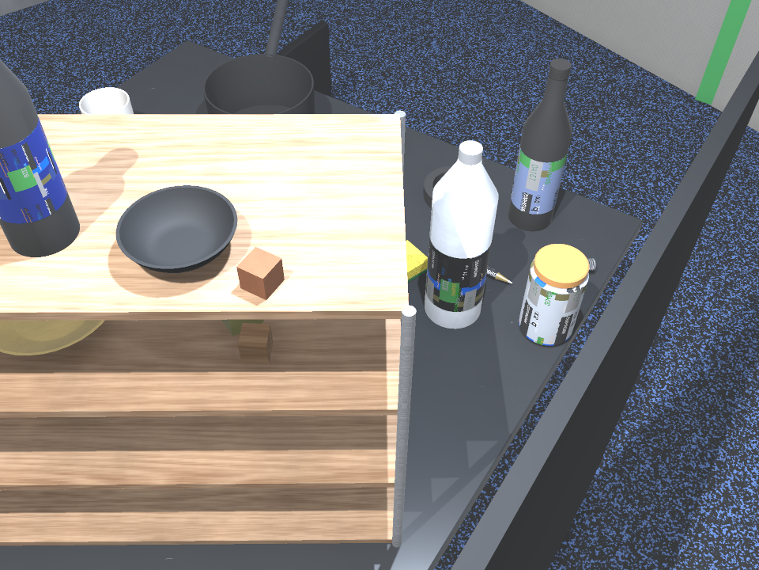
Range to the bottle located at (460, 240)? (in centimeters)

That's 104.5 cm.

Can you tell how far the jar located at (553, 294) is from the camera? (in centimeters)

107.5 cm.

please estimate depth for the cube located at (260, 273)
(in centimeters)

The cube located at (260, 273) sits about 61.9 cm away.

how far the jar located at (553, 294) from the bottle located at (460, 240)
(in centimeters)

I get 15.3 cm.

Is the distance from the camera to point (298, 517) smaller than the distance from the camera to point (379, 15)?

yes

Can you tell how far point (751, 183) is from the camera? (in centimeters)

284.9 cm, roughly.

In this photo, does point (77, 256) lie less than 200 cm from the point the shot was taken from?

yes

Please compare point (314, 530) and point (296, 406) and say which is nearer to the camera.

I'd say point (296, 406).

